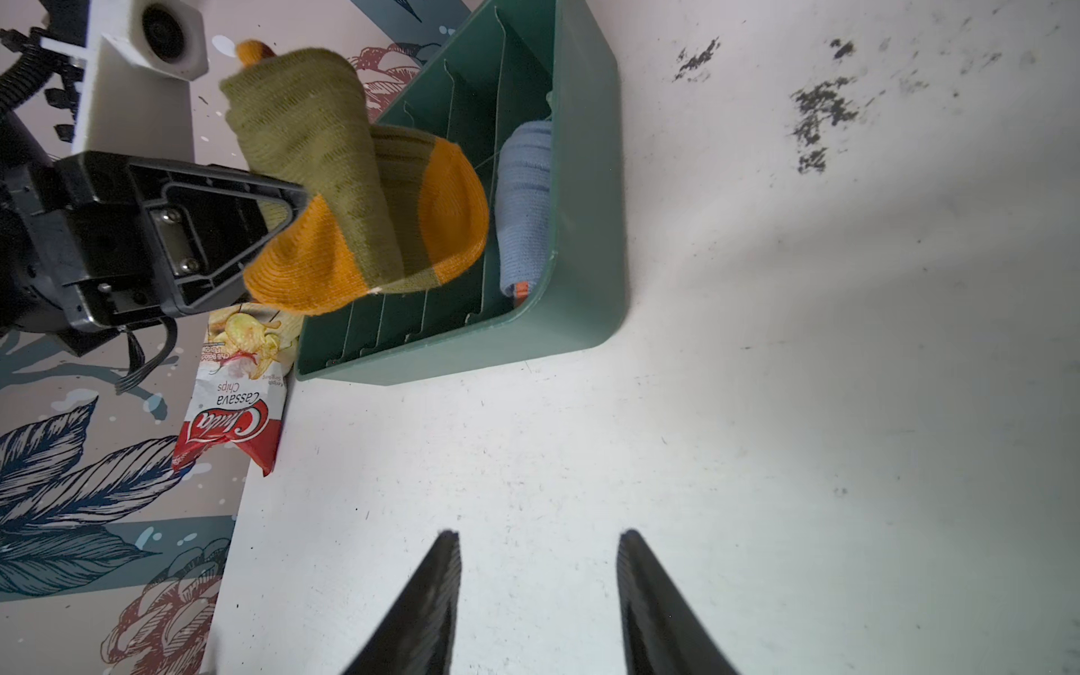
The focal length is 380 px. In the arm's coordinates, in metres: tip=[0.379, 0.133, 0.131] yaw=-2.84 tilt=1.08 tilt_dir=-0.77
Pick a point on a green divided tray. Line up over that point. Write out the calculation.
Green divided tray: at (589, 234)
Going straight down, the gripper lands at: (701, 529)
Offset right in the image ≈ -0.013 m
Offset up in the image ≈ 0.129 m
Image right, in the arm's axes = (cos(yaw), sin(yaw)) = (cos(-2.84), sin(-2.84)) = (-0.955, -0.297)
Image up, in the arm's axes = (-sin(yaw), cos(yaw)) = (0.297, -0.955)
Move = offset right × image right + offset up × image up = -0.013 × (-0.955, -0.297) + 0.129 × (0.297, -0.955) = (0.051, -0.119) m
New position = tip + move = (0.379, 0.133) + (0.051, -0.119) = (0.430, 0.014) m
Length of the move = √(0.051² + (-0.119)²) = 0.129 m
Lined up to begin with (within 0.02 m)? 0.129 ≥ 0.02, so no
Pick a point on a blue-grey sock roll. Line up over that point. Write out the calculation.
Blue-grey sock roll: at (526, 198)
Going straight down, the gripper lands at: (701, 529)
Offset right in the image ≈ -0.034 m
Offset up in the image ≈ 0.147 m
Image right, in the arm's axes = (cos(yaw), sin(yaw)) = (cos(-2.84), sin(-2.84)) = (-0.955, -0.297)
Image up, in the arm's axes = (-sin(yaw), cos(yaw)) = (0.297, -0.955)
Move = offset right × image right + offset up × image up = -0.034 × (-0.955, -0.297) + 0.147 × (0.297, -0.955) = (0.076, -0.130) m
New position = tip + move = (0.379, 0.133) + (0.076, -0.130) = (0.455, 0.003) m
Length of the move = √(0.076² + (-0.130)²) = 0.151 m
Lined up to begin with (within 0.02 m)? 0.151 ≥ 0.02, so no
